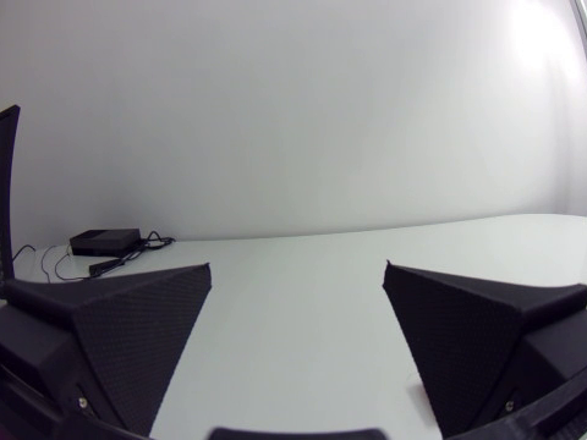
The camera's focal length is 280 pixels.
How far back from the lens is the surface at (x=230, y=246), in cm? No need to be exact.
75 cm
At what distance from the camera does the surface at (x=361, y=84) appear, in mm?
689 mm
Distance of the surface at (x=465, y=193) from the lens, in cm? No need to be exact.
77 cm
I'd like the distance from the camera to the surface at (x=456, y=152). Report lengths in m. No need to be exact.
0.73 m
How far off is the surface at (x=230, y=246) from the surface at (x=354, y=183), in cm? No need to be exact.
39 cm
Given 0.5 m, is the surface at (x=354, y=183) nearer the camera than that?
No
